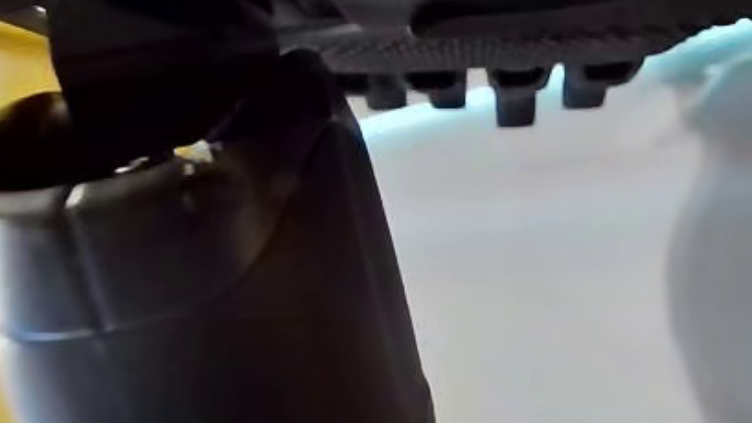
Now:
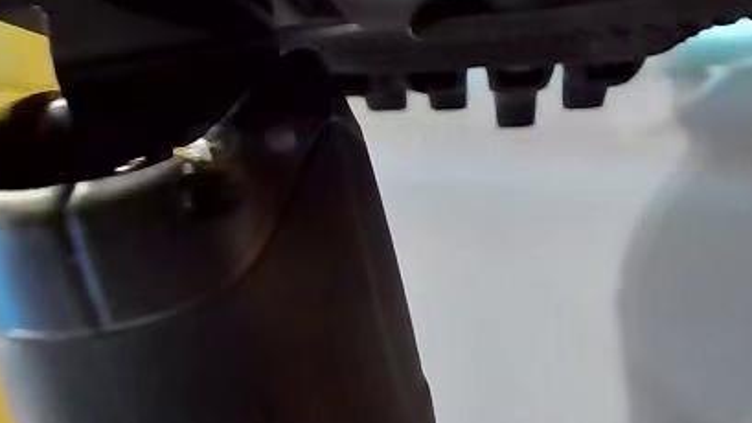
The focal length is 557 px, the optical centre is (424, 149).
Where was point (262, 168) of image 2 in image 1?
on the gripper
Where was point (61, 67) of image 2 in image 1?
on the gripper
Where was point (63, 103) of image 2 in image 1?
on the gripper
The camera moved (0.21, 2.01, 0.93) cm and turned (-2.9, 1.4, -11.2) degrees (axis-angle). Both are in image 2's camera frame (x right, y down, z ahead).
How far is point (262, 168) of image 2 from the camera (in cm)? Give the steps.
Match in image 1: it moves with the camera, so can't triangulate
Estimated depth ≈ 6.2 cm
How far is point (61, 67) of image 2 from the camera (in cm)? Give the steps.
Match in image 1: it moves with the camera, so can't triangulate
Estimated depth ≈ 6.5 cm
